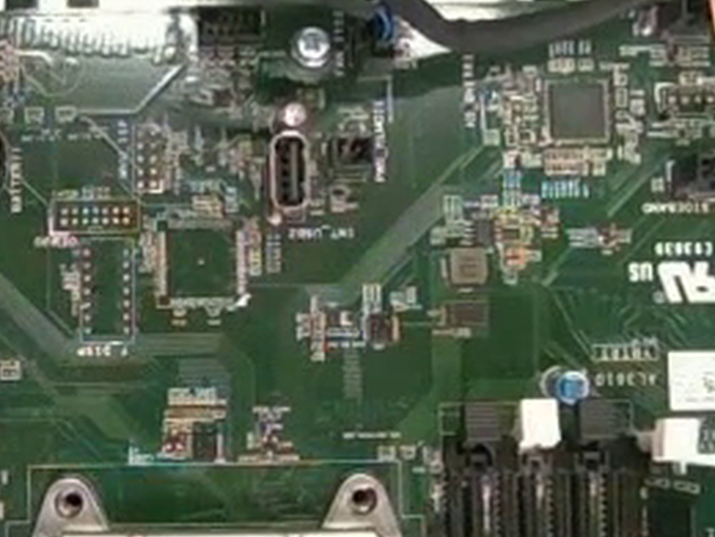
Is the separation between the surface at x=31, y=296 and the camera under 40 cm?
Yes

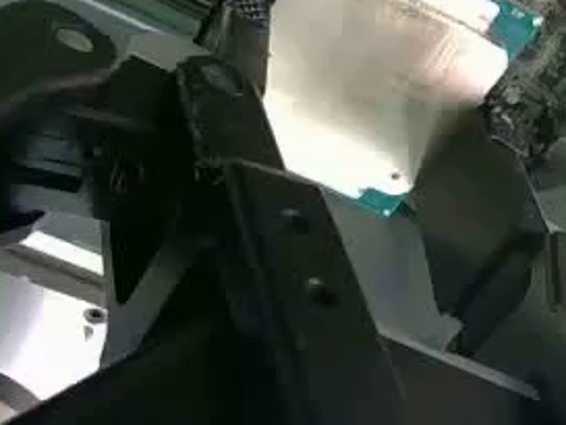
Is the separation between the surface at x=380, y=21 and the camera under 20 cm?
Yes

